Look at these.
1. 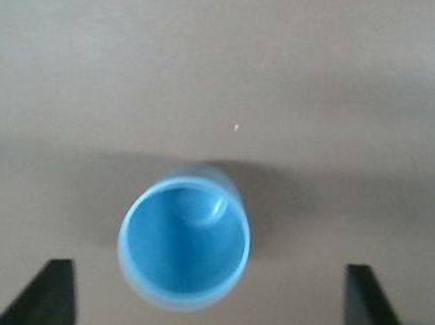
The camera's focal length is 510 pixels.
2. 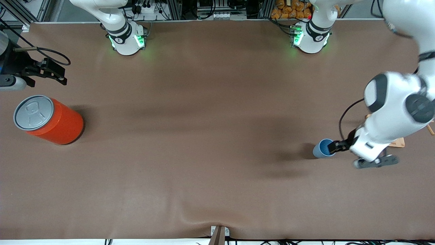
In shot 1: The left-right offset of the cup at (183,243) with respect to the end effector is 4 cm left.
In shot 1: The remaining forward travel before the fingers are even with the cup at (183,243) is 22 cm.
